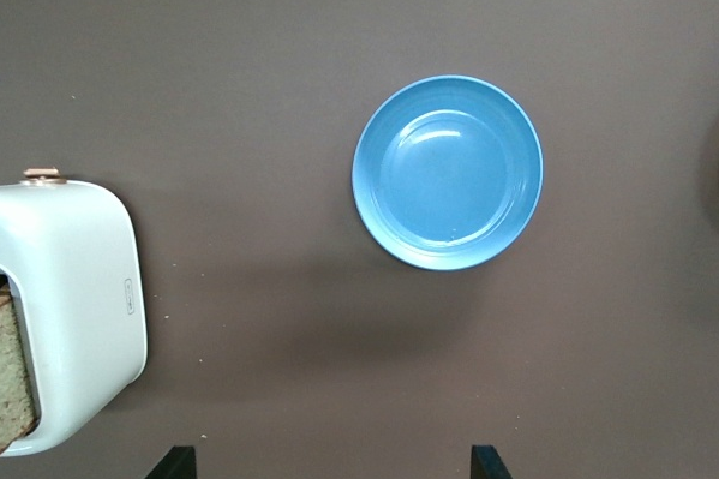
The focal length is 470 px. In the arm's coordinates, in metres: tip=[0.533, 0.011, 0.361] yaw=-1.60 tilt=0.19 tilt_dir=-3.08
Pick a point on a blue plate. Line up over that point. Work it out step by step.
Blue plate: at (448, 162)
Going straight down, the gripper lands at: (349, 245)
Offset right in the image ≈ 0.107 m
Offset up in the image ≈ 0.088 m
Image right, in the arm's axes = (cos(yaw), sin(yaw)) = (cos(-1.60), sin(-1.60)) = (-0.029, -1.000)
Image up, in the arm's axes = (-sin(yaw), cos(yaw)) = (1.000, -0.029)
Move = offset right * image right + offset up * image up = 0.107 * (-0.029, -1.000) + 0.088 * (1.000, -0.029) = (0.085, -0.110) m
New position = tip + move = (0.533, 0.011) + (0.085, -0.110) = (0.618, -0.099) m
Length of the move = sqrt(0.085^2 + (-0.110)^2) = 0.139 m
Lined up before the move (within 0.02 m)? 0.139 >= 0.02, so no
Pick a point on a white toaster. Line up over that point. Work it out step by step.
White toaster: at (58, 234)
Going straight down, the gripper lands at: (349, 245)
Offset right in the image ≈ -0.235 m
Offset up in the image ≈ 0.042 m
Image right, in the arm's axes = (cos(yaw), sin(yaw)) = (cos(-1.60), sin(-1.60)) = (-0.029, -1.000)
Image up, in the arm's axes = (-sin(yaw), cos(yaw)) = (1.000, -0.029)
Move = offset right * image right + offset up * image up = -0.235 * (-0.029, -1.000) + 0.042 * (1.000, -0.029) = (0.049, 0.234) m
New position = tip + move = (0.533, 0.011) + (0.049, 0.234) = (0.582, 0.245) m
Length of the move = sqrt(0.049^2 + 0.234^2) = 0.239 m
Lined up before the move (within 0.02 m)? 0.239 >= 0.02, so no
